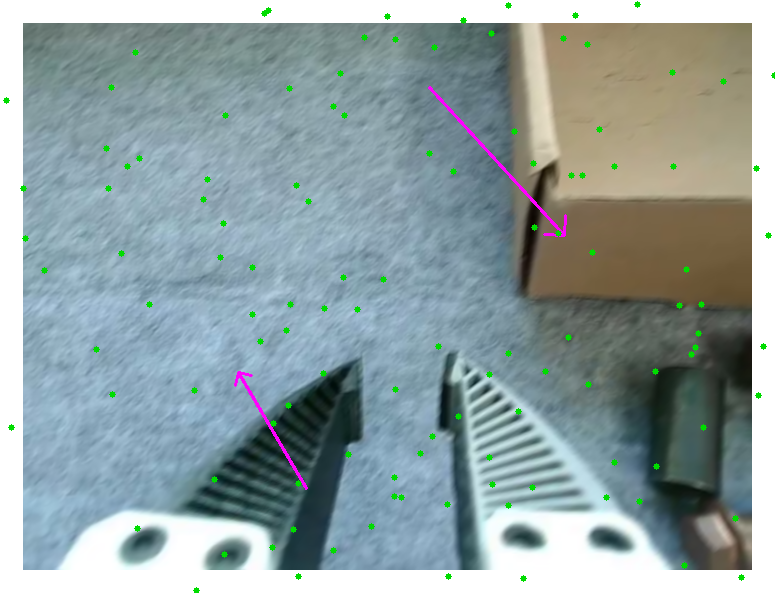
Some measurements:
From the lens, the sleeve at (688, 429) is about 13.8 cm away.
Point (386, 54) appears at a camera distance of 23.7 cm.
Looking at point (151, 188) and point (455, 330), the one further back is point (151, 188).
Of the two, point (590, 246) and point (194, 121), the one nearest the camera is point (590, 246).
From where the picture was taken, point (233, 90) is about 23.6 cm away.
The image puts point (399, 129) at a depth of 21.5 cm.
